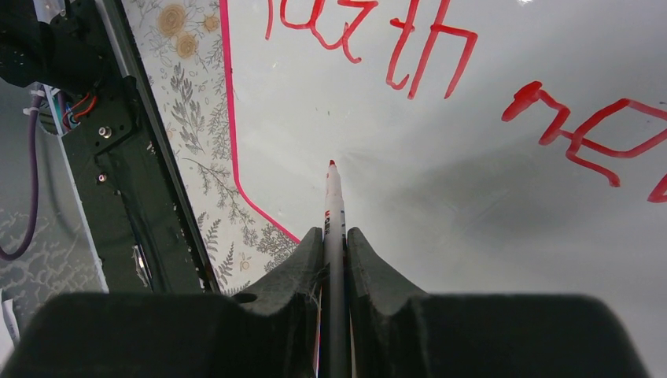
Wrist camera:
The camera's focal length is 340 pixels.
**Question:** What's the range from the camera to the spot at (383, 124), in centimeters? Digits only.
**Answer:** 17.6

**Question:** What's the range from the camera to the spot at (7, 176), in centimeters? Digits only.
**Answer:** 45.2

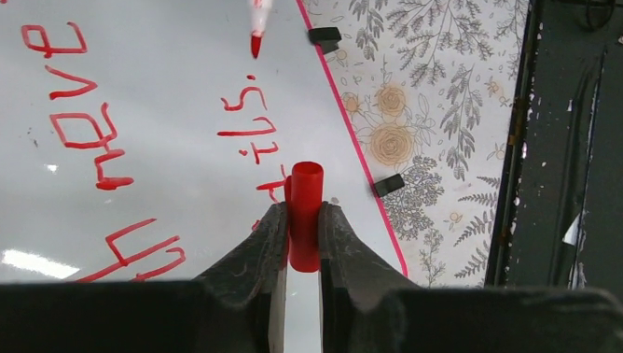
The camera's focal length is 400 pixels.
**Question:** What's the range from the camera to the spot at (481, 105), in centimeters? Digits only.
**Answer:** 37.7

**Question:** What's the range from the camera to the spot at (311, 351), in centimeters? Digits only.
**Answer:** 27.2

